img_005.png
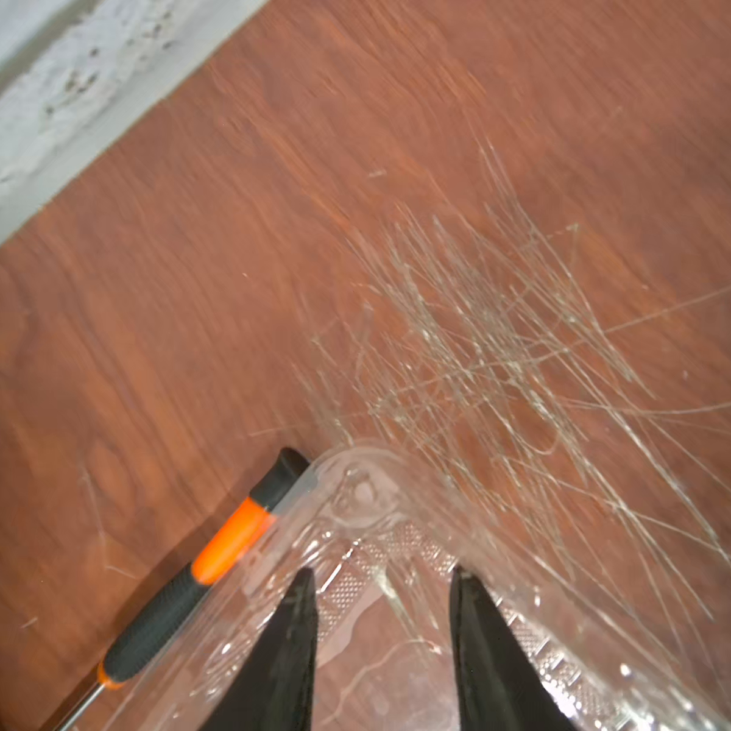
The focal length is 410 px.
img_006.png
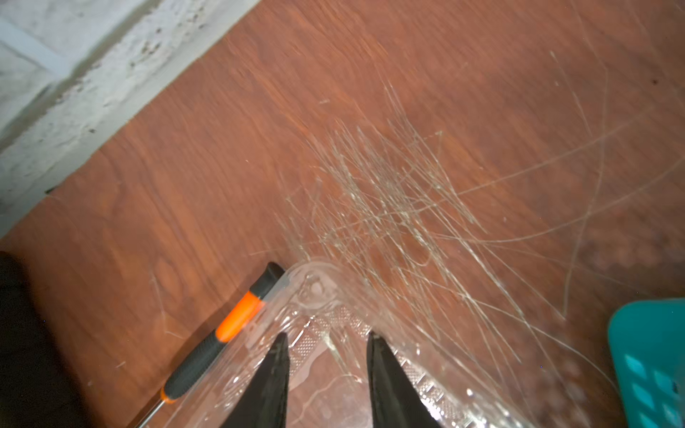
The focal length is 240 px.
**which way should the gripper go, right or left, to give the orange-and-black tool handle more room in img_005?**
Right

